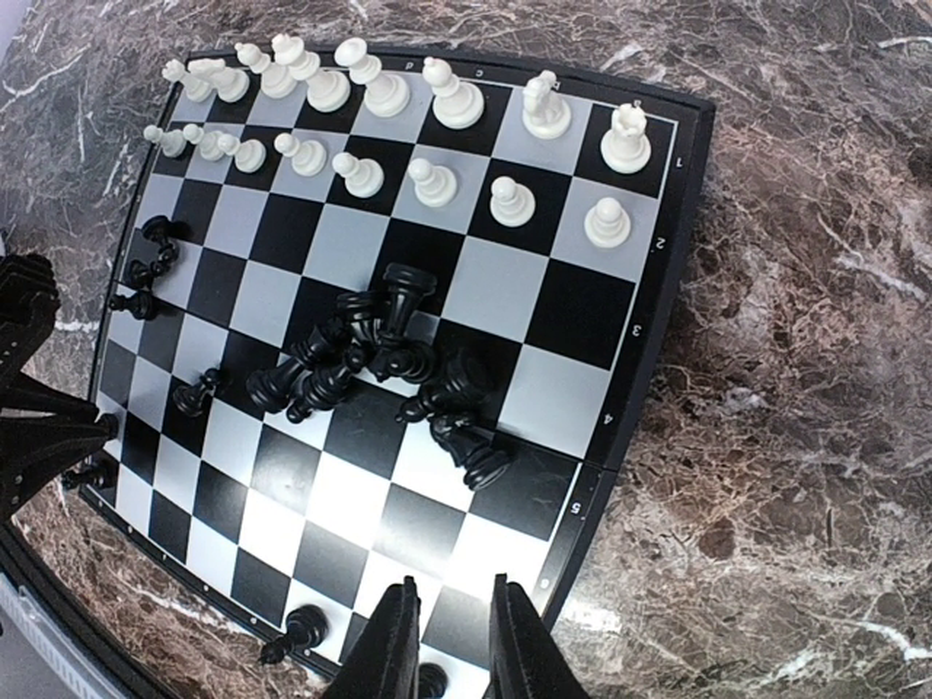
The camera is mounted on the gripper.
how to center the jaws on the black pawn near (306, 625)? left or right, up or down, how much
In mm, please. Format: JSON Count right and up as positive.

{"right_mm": -63, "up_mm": -100}

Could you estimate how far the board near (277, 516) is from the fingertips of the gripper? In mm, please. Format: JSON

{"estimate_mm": 132}

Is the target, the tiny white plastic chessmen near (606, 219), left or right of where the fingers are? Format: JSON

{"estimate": "right"}

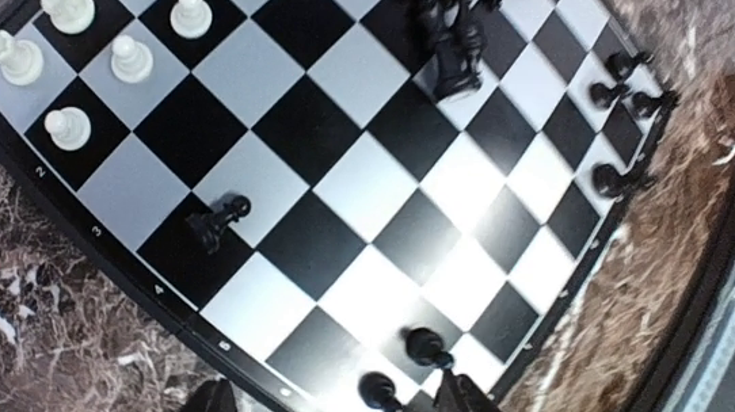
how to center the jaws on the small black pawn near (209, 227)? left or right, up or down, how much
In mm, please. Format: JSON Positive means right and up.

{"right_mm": -42, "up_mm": 2}

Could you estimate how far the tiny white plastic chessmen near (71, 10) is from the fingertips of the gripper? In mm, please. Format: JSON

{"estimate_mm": 152}

